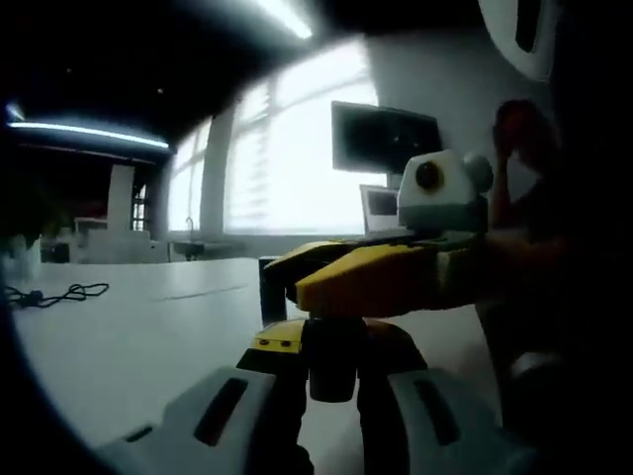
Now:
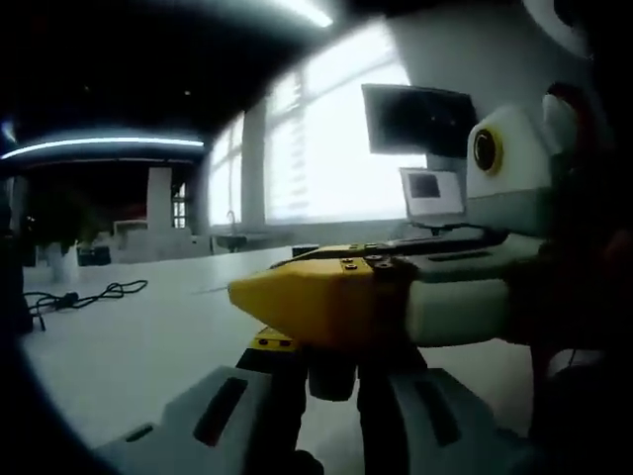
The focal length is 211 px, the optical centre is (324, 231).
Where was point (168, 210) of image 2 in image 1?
[128, 211]
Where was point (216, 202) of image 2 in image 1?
[175, 207]
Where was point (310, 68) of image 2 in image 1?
[282, 79]
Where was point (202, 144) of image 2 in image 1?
[167, 146]
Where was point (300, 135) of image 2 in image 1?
[265, 145]
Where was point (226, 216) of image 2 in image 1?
[184, 222]
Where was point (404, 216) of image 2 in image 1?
[361, 231]
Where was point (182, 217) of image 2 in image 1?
[141, 219]
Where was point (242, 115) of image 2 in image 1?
[210, 120]
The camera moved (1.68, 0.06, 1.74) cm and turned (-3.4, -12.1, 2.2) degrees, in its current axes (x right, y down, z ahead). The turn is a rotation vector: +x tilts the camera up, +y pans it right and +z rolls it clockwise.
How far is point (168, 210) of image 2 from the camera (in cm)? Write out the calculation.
Same point in image 1: (128, 211)
Lens distortion: too large to triangulate
Depth ≈ 380.0 cm
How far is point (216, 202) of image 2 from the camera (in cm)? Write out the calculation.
Same point in image 1: (175, 207)
Lens distortion: too large to triangulate
Depth ≈ 326.9 cm
